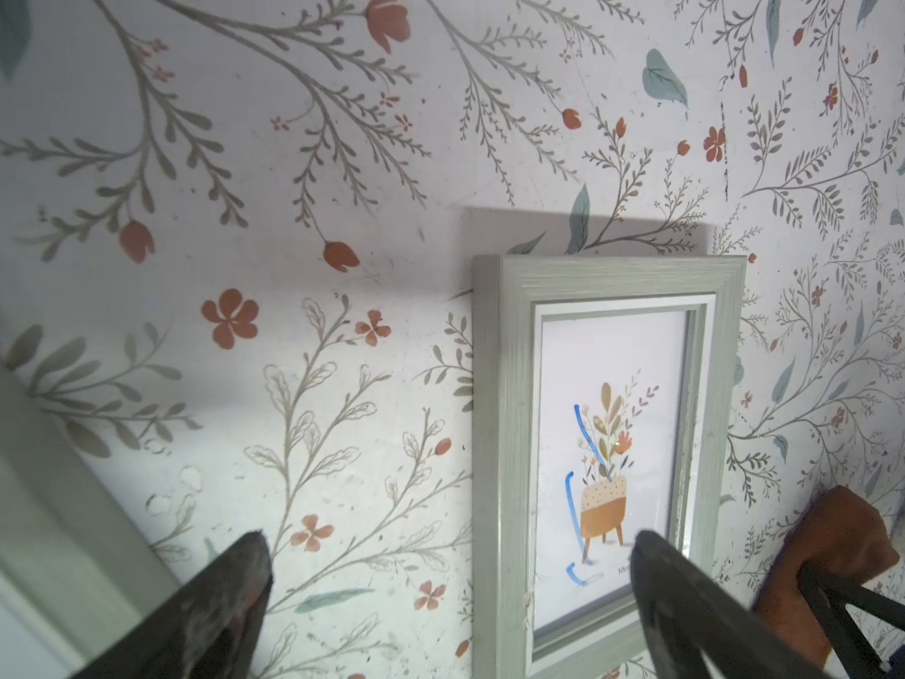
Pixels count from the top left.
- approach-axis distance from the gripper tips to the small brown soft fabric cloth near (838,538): 4.7 inches
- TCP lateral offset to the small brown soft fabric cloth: right 10.7 inches
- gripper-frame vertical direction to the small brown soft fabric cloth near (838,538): down
